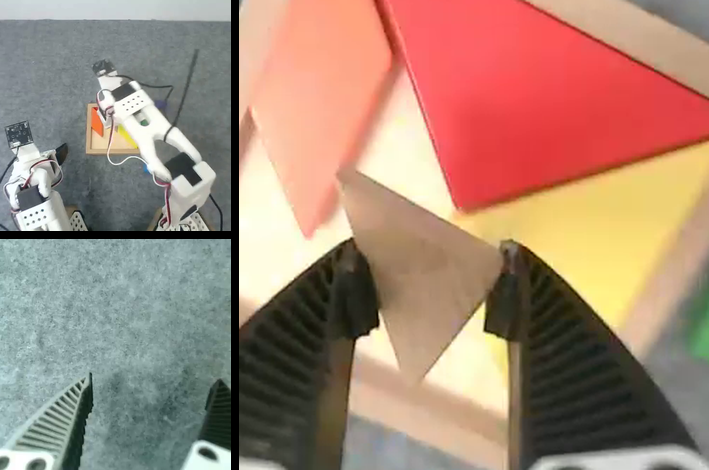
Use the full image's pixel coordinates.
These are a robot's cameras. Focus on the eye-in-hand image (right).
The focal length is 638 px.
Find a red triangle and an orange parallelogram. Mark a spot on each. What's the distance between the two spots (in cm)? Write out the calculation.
Red triangle: pixel (522, 93), depth ≈ 14.3 cm
Orange parallelogram: pixel (318, 76), depth ≈ 14.5 cm
Gap across the image ≈ 4.6 cm
Depth gap = 14.5 - 14.3 = 0.2 cm
Distance = sqrt(gap across the image^2 + depth gap^2) = sqrt(4.6^2 + 0.2^2) = 4.6 cm
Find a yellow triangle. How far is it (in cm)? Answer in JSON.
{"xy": [620, 232], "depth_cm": 15.1}
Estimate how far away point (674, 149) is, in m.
0.146
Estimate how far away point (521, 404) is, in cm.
8.6
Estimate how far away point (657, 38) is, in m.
0.140
